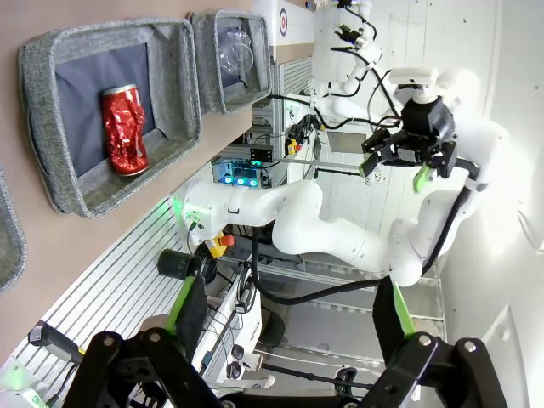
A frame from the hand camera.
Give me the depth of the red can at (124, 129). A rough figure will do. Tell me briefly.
Maybe 0.4 m.
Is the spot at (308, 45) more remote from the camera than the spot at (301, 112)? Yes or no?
yes
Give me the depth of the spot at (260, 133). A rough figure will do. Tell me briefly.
Somewhere near 2.0 m.
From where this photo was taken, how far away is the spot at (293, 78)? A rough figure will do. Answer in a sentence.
It's about 2.0 m away.
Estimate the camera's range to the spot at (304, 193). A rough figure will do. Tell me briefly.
Close to 0.8 m.
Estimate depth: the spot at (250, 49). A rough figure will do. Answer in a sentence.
The camera is 0.7 m from the spot at (250, 49).
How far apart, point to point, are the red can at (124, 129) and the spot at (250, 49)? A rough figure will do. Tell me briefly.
Straight line: 0.5 m.
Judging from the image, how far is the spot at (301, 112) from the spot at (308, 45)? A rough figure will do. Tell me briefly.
Close to 0.8 m.
